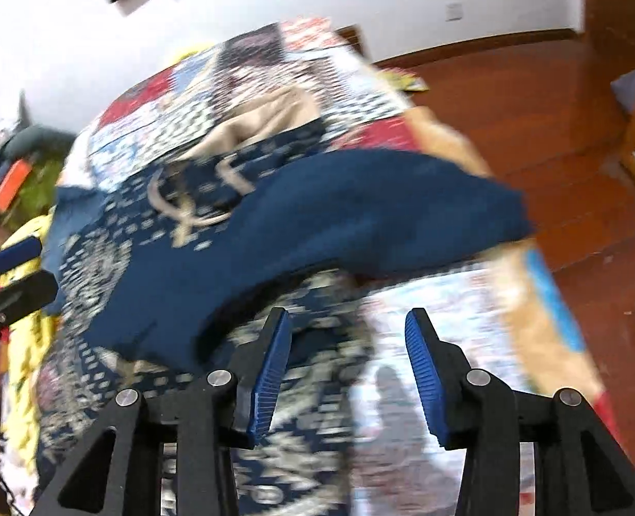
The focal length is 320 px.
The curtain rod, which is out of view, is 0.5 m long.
**Which has the lower depth value, the surface at (604, 238) or the surface at (209, 185)? Answer in a sentence.**
The surface at (209, 185) is nearer.

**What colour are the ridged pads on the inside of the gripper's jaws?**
Blue

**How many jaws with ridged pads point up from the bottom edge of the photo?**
Two

**please estimate depth for the surface at (302, 326)
Tell me briefly.**
0.195m or so.

**How much farther from the viewer is the surface at (522, 178) than the spot @ (381, 213)? Answer in a sentence.**
It's 0.581m deeper.

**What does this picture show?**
A black gripper is in front of a bed covered with patchwork fabric and a pile of dark blue patterned clothing, with a reddish-brown floor beyond.

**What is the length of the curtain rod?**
The curtain rod is 0.5 m long.

